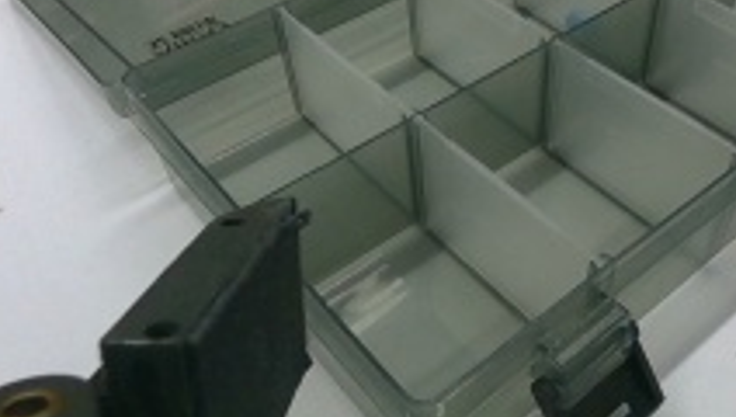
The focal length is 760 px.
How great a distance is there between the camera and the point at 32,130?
262 millimetres

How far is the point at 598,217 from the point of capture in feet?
0.688

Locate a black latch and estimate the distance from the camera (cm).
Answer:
[602, 401], 15.4 cm

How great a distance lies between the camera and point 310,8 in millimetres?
232

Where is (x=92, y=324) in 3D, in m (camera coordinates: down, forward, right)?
(0.030, 0.206, -0.070)

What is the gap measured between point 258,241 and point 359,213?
108mm

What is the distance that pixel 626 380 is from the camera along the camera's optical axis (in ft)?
0.515

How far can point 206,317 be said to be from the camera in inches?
2.93

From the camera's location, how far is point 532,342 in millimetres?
143

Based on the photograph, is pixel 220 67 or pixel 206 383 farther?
pixel 220 67

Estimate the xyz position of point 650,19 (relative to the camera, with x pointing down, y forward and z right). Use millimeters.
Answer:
(-58, 220, 86)

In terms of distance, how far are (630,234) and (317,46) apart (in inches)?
4.02

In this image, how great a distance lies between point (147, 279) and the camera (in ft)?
0.705

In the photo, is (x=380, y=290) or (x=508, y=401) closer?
(x=508, y=401)

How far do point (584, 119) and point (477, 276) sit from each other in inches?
2.11

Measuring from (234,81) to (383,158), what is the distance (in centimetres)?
6.6

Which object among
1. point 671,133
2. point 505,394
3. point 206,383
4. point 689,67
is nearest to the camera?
point 206,383

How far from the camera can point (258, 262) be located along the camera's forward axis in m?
0.086
